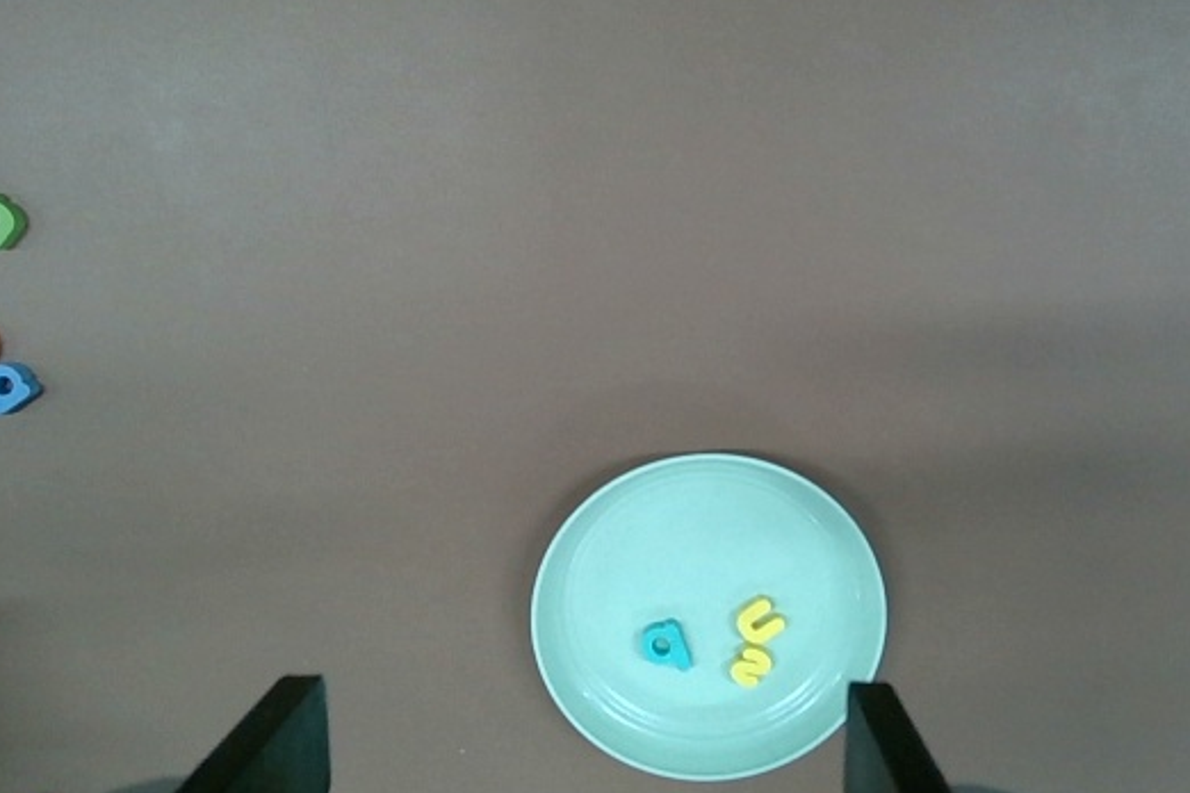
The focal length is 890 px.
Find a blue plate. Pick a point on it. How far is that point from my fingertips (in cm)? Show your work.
Where the fingertips would meet: pixel (594, 700), depth: about 16.4 cm
Blue plate: pixel (689, 536), depth: about 50.2 cm
Forward = object depth - fingertip depth = 50.2 - 16.4 = 33.8 cm
Right of the fingertips: about 3.2 cm
Down from the fingertips: about 2.9 cm
Straight-line distance = sqrt(forward^2 + right^2 + down^2) = sqrt(33.8^2 + 3.2^2 + 2.9^2) = 34.1 cm
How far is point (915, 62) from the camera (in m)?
0.453
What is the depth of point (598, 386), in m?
0.488
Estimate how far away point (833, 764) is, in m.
0.537
